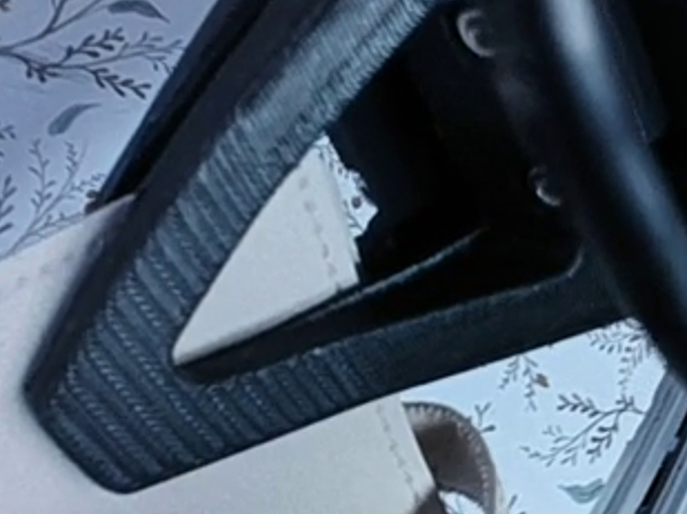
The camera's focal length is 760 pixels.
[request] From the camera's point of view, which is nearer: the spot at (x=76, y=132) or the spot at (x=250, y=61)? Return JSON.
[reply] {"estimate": "spot at (x=250, y=61)"}
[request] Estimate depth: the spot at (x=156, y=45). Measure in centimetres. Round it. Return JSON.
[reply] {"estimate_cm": 32}
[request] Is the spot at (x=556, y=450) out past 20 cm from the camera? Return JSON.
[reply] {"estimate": true}
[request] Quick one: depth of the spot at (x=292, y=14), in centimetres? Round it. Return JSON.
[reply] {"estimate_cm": 8}
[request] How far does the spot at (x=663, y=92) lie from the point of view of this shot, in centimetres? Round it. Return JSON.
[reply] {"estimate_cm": 9}
